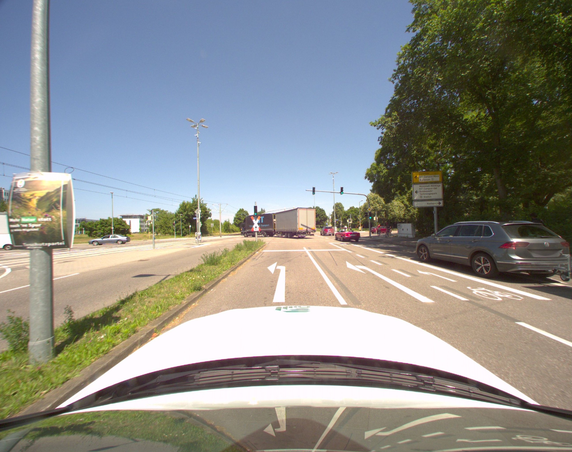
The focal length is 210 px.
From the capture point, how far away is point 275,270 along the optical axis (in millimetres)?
7525

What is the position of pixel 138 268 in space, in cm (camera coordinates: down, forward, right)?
(174, 867, -614)

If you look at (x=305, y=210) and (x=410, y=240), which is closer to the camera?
(x=410, y=240)

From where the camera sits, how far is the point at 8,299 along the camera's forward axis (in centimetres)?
507

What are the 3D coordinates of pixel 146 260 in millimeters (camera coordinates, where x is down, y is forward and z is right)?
(1843, 11090, -7413)

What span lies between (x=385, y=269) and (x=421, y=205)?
11824 mm

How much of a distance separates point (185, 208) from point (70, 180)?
54761 millimetres

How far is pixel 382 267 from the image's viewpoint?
7785mm

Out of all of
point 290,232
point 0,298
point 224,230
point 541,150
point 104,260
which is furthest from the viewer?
point 224,230

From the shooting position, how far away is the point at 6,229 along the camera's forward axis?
1569 inches

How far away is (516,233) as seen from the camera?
18.1 ft

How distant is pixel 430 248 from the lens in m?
8.50

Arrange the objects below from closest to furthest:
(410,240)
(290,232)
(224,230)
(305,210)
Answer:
1. (410,240)
2. (305,210)
3. (290,232)
4. (224,230)

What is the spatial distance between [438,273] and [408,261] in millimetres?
2443

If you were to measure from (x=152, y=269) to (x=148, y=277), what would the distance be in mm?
1718

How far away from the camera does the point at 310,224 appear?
26.3 m

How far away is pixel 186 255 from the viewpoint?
42.8 ft

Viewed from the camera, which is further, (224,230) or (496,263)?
(224,230)

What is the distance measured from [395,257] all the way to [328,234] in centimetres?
2557

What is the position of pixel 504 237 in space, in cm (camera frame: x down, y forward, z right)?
(33, 572, 573)

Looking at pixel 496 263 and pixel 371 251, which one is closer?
pixel 496 263

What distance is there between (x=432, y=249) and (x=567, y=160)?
25.8ft

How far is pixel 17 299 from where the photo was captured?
498 cm
